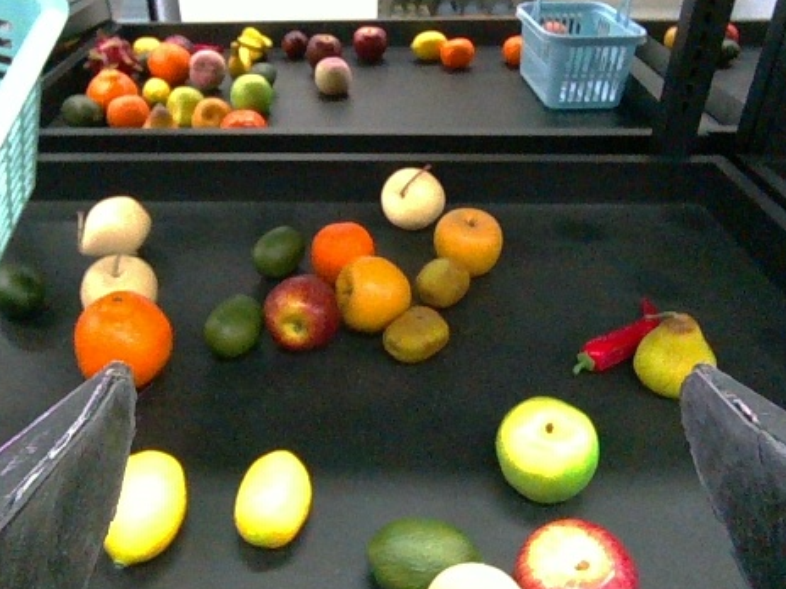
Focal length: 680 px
- the red apple at (575, 569) left-right relation to gripper: right
- camera depth of the red apple at (575, 569): 45.1 cm
